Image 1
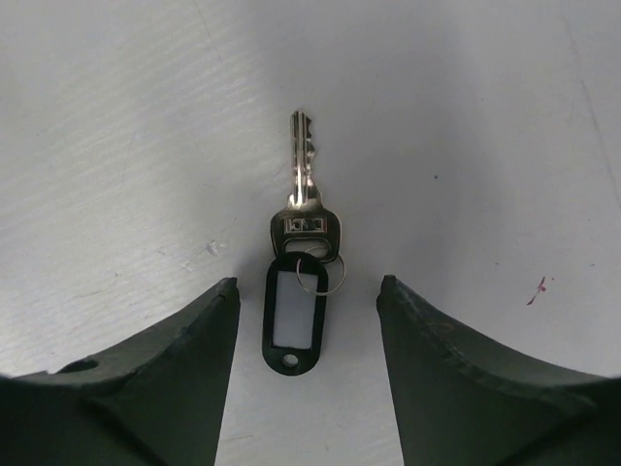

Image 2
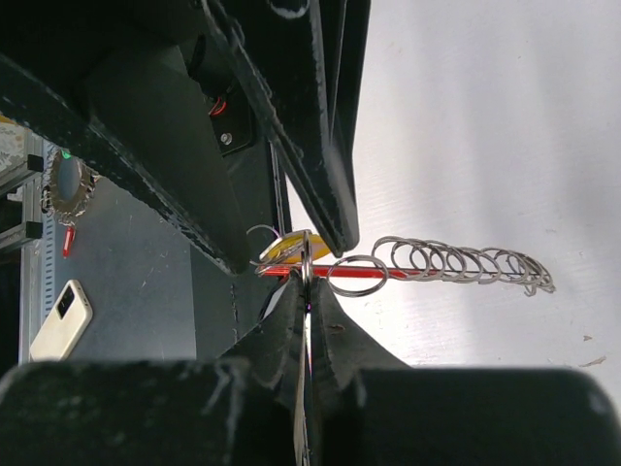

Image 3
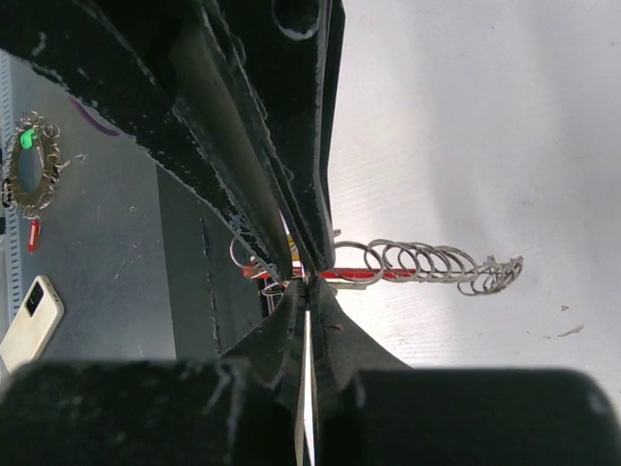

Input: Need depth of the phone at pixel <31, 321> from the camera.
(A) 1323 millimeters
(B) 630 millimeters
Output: (B)
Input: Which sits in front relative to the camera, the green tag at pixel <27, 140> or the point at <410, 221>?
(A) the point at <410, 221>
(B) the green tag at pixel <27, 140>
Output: (A)
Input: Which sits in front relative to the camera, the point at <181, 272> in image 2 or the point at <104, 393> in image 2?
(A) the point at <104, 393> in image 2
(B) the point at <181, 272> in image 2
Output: (A)
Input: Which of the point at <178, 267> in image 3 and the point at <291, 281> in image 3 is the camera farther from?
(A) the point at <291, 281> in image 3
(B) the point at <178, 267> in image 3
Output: (B)
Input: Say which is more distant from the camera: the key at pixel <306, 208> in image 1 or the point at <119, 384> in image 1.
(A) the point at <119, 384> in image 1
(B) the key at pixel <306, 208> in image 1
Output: (B)
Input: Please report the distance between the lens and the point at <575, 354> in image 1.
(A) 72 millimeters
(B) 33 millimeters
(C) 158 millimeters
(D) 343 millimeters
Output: (C)
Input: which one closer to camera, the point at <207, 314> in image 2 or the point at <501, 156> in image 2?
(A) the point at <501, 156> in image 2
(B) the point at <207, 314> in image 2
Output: (A)
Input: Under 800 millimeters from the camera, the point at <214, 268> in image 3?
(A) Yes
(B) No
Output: (A)
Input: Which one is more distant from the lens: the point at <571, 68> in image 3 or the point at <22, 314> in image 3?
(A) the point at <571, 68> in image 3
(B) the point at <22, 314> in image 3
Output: (B)
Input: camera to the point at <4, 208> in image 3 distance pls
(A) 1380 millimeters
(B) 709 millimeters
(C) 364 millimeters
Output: (B)
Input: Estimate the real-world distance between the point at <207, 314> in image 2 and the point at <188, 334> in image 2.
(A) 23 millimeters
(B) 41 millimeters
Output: (B)
